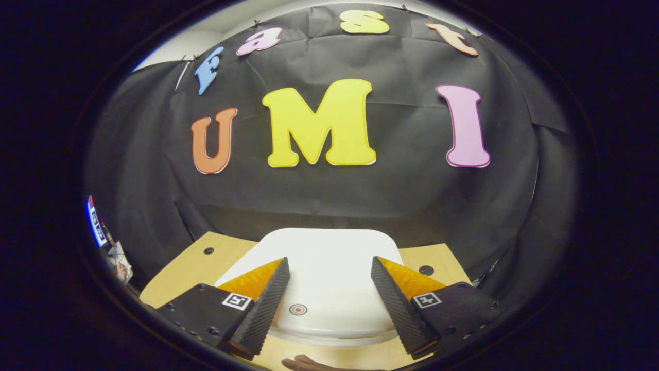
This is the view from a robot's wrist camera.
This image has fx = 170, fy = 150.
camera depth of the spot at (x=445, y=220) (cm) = 47.6
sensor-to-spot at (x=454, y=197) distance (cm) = 42.8
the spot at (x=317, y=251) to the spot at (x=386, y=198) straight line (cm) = 33.2
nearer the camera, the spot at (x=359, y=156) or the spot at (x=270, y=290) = spot at (x=270, y=290)
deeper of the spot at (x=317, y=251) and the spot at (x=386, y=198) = spot at (x=386, y=198)
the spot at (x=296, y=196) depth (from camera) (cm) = 54.5
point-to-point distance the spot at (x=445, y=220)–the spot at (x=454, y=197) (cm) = 10.5
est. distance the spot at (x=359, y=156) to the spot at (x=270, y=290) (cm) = 43.8
